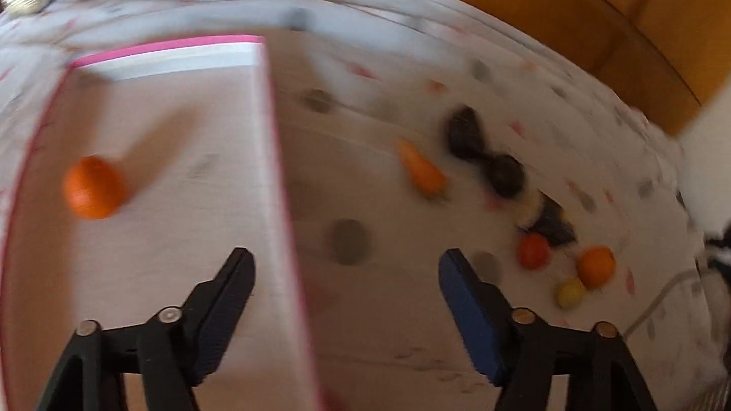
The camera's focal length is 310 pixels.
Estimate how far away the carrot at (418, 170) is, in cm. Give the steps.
Physical span ≈ 5.1 cm
Endpoints: (397, 149), (444, 196)
Apparent span = √((444 − 397)² + (196 − 149)²) = 66 px
Depth = focal length × physical span / apparent span = 310 × 5.1 / 66 = 24.0 cm
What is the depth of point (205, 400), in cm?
11.7
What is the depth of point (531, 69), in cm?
34.4
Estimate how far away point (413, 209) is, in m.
0.218
